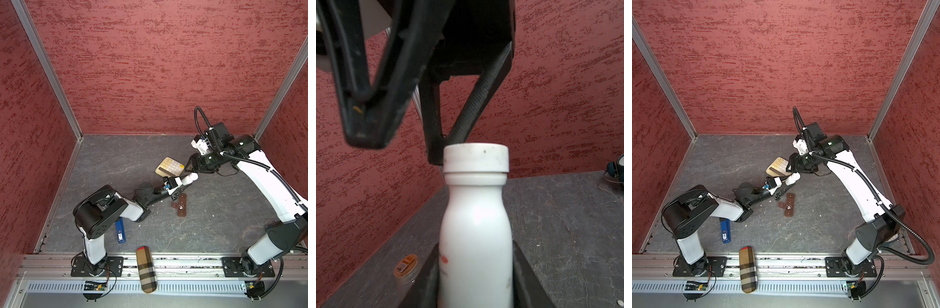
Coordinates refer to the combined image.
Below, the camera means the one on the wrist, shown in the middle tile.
please estimate depth for the small white plastic bottle seen at (476, 226)
Tell me briefly.
About 7cm from the camera.
Say the depth of point (540, 157). Tell me briefly.
It's roughly 61cm from the lens.
What distance is point (613, 97) from the camera at? Tell me briefly.
Approximately 47cm.
Depth of point (567, 80) from the viewer? Tell me briefly.
Point (567, 80) sits about 50cm away.
